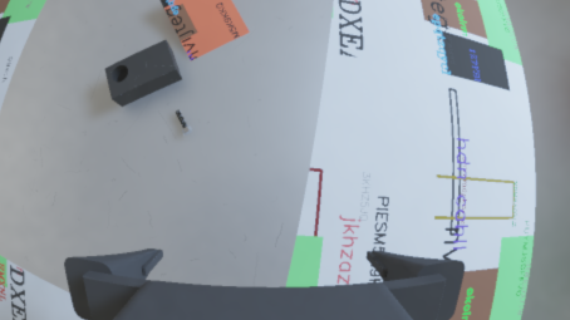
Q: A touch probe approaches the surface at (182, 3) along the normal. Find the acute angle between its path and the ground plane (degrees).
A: 76°.
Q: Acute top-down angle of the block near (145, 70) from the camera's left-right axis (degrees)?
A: 24°.
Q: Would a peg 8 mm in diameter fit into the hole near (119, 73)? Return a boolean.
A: True
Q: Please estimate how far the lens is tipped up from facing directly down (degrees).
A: 9°.
